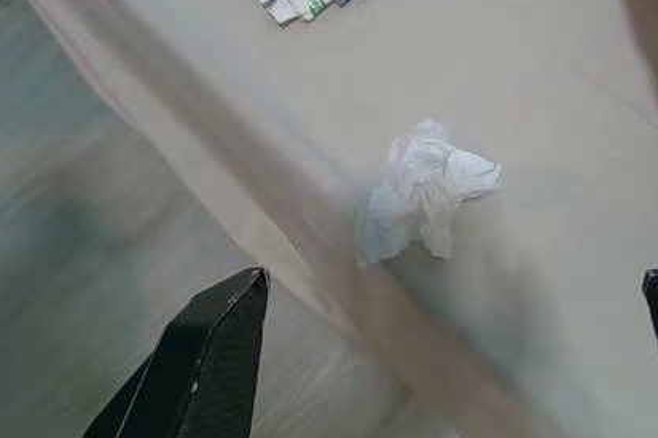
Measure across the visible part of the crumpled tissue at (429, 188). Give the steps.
Physical size ~ 6.3 cm
Edges: (383, 260), (457, 146)
Size in pixels = sqrt((457 - 383)**2 + (260 - 146)**2) = 136 px
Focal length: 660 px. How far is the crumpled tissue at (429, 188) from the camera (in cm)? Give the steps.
Distance = focal length * physical size / size in pixels = 660 * 6.3 / 136 = 30.6 cm
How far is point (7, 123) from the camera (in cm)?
88.5
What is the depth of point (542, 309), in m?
0.30
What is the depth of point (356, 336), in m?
0.48
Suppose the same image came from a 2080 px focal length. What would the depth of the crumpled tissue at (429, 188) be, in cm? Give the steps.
Distance = focal length * physical size / size in pixels = 2080 * 6.3 / 136 = 96.4 cm
